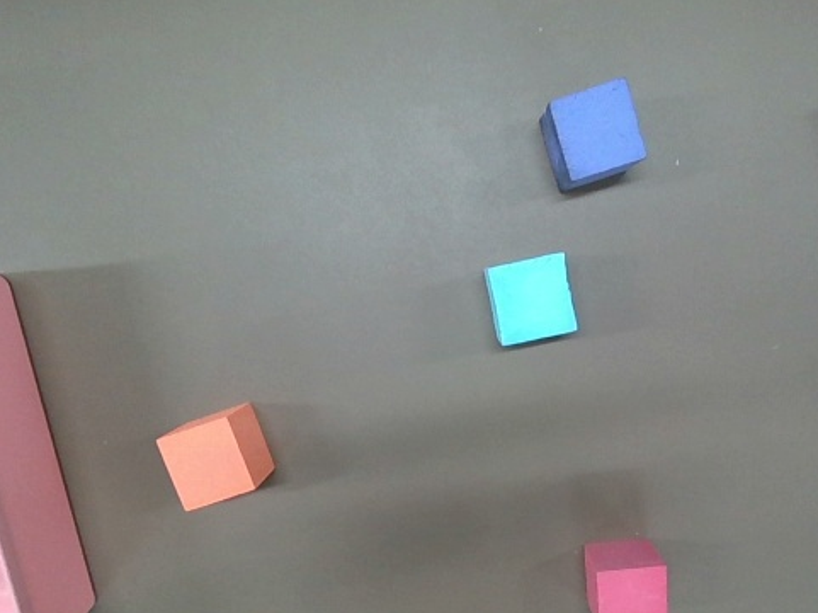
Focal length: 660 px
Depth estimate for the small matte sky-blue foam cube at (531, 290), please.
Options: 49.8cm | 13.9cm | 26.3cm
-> 49.8cm
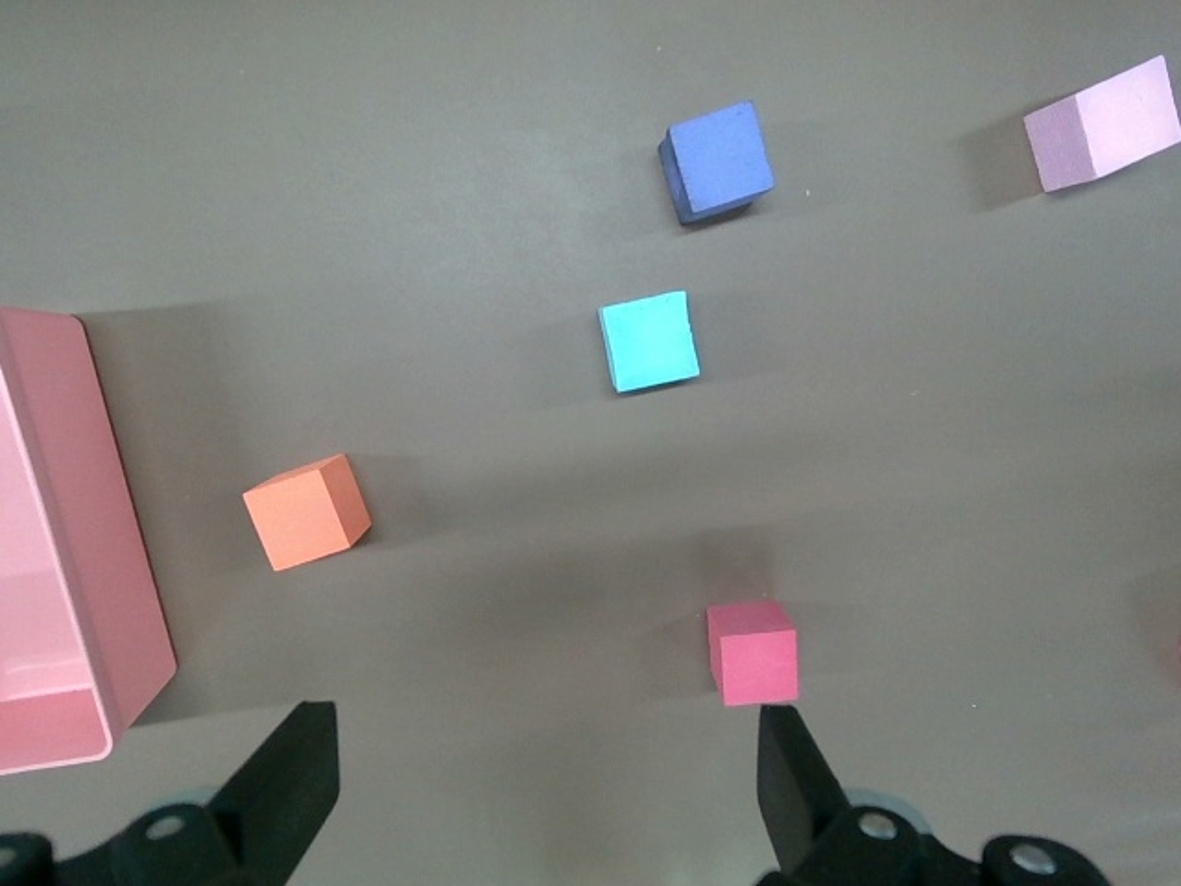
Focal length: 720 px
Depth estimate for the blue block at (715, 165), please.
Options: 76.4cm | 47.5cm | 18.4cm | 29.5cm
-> 47.5cm
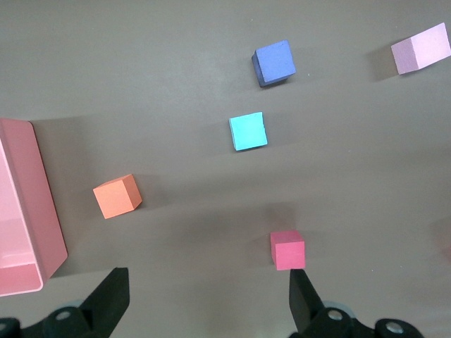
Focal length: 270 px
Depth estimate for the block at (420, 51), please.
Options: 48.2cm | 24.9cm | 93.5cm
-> 48.2cm
